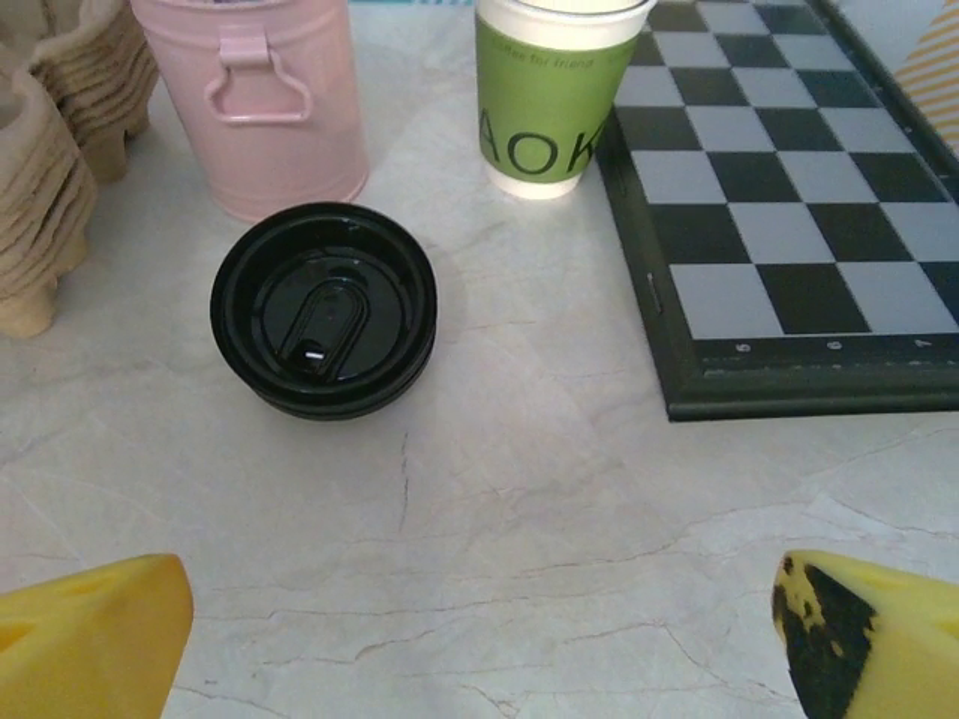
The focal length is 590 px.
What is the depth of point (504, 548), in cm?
23.0
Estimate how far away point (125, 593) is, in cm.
7.8
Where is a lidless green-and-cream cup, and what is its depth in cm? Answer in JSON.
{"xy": [550, 56], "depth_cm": 26.0}
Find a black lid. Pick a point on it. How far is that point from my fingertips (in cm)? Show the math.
Where the fingertips would meet: pixel (481, 583), depth ≈ 9.3 cm
Black lid: pixel (324, 292), depth ≈ 25.8 cm
Ahead = object depth - fingertip depth = 25.8 - 9.3 = 16.5 cm
Right of the fingertips ≈ -6.6 cm
Down from the fingertips ≈ -6.5 cm
Distance = √(ahead² + right² + down²) = √(16.5² + (-6.6)² + (-6.5)²) = 18.9 cm
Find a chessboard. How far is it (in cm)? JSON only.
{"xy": [784, 190], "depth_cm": 29.6}
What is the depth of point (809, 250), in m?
0.273
